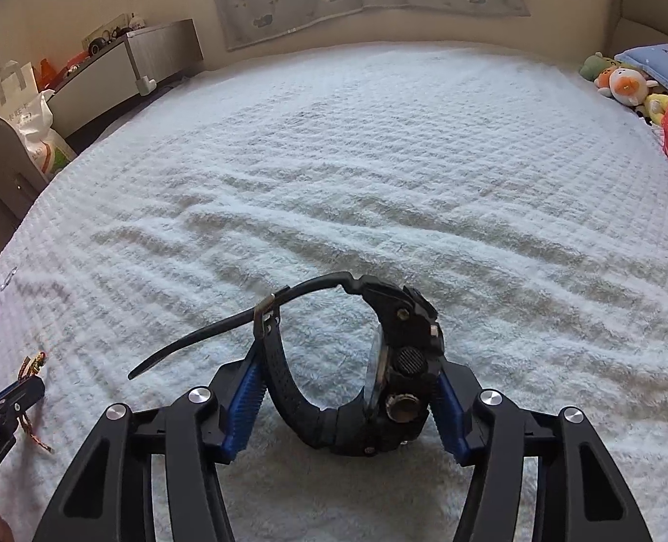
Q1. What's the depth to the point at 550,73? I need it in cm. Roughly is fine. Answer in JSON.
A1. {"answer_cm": 53}

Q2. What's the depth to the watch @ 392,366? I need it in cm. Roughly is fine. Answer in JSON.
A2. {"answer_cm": 8}

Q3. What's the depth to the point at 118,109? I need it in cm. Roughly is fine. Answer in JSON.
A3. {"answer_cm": 70}

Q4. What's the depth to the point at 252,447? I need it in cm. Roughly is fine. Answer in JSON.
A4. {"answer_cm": 11}

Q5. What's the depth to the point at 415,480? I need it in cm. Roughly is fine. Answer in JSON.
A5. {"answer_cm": 9}

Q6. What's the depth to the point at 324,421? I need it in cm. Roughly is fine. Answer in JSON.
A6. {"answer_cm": 10}

